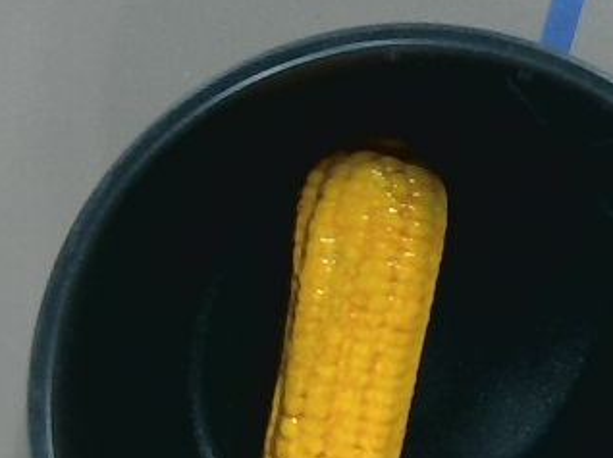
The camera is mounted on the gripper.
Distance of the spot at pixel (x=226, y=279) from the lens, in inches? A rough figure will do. roughly 11 in
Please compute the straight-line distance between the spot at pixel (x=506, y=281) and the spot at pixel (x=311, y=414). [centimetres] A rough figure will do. roughly 8 cm
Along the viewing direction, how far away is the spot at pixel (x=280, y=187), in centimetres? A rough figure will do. roughly 28 cm
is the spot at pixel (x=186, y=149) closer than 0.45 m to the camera yes
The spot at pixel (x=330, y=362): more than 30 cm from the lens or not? no
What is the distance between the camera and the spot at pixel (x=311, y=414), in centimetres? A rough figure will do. roughly 24 cm
